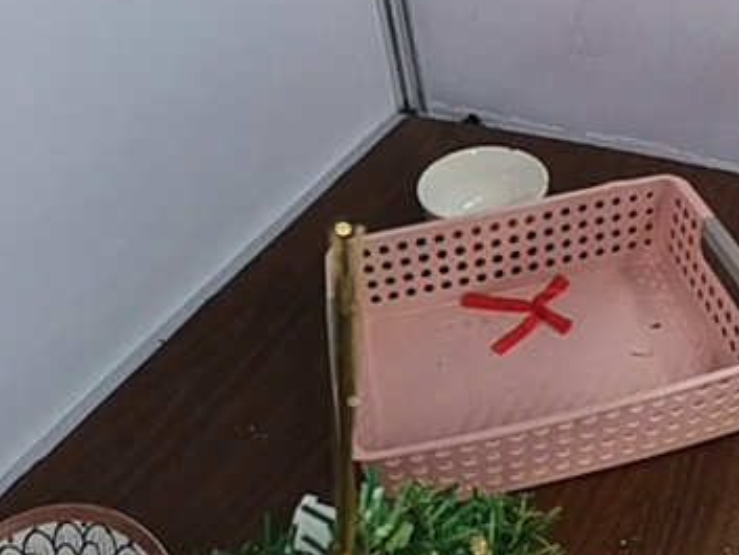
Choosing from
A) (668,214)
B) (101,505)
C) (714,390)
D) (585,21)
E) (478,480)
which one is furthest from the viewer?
(585,21)

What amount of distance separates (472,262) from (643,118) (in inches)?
13.02

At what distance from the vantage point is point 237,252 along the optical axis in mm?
723

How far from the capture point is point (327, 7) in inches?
29.40

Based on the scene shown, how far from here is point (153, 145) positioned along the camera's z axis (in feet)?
1.988

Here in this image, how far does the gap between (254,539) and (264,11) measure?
500 millimetres

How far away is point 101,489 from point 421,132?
0.550 metres

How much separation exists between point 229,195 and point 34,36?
26.7cm

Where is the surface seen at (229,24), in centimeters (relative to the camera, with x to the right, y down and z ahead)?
(-13.5, -24.3, 63.9)

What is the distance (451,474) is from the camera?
41.8 cm

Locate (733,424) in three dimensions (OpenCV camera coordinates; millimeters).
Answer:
(246, 102, 428)

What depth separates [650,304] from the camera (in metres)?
0.545

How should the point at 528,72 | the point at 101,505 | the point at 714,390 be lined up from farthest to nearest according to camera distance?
1. the point at 528,72
2. the point at 101,505
3. the point at 714,390

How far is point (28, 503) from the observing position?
501mm

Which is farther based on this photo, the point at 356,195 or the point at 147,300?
the point at 356,195

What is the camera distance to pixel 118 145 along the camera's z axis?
0.574 m

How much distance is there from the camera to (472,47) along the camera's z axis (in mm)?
821

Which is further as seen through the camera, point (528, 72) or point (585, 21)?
point (528, 72)

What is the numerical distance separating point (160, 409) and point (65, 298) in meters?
0.126

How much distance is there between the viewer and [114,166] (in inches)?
22.72

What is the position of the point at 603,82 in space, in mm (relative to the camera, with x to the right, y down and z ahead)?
(266, -216, 745)

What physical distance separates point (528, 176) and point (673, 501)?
0.318 m

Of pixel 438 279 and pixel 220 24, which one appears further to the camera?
pixel 220 24
